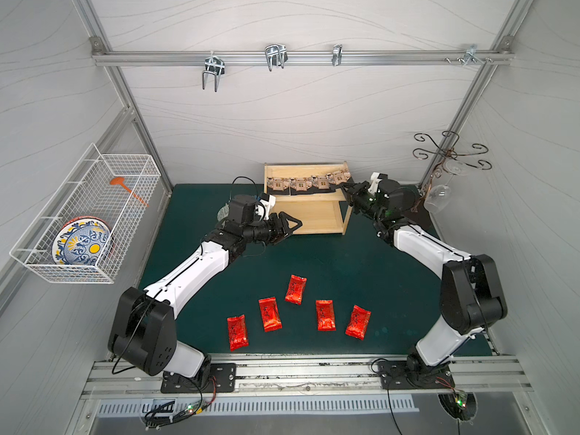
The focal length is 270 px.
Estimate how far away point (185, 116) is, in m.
0.998
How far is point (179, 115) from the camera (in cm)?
99.7
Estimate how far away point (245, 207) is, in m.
0.642
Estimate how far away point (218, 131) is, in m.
1.057
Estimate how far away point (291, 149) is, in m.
1.141
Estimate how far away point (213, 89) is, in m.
0.750
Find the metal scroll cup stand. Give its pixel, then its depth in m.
(420, 154), 0.877 m
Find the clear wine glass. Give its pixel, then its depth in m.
(438, 192), 0.922 m
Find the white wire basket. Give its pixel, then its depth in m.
(112, 194), 0.774 m
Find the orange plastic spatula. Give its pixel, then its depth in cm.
(117, 180), 80.2 cm
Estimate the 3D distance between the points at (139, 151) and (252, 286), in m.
0.698
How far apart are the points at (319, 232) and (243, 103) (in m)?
0.558
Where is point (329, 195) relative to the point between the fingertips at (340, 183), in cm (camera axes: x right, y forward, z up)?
-3.1, 2.5, -3.7
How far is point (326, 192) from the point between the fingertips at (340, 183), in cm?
5.9
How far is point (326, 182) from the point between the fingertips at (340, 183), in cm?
6.9
